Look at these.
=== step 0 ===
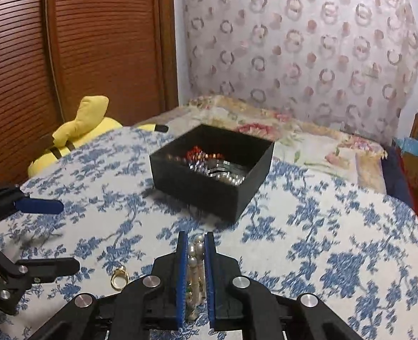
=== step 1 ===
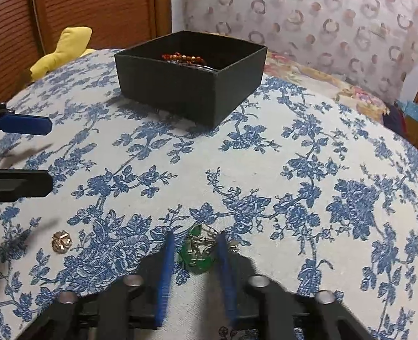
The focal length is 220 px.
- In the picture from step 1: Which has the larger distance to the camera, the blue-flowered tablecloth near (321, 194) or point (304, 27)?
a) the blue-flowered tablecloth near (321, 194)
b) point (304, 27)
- b
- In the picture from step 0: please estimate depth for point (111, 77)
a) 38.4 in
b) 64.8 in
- a
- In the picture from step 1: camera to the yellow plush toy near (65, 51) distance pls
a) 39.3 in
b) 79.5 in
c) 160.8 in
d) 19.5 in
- d
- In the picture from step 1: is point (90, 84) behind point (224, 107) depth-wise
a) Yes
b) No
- a
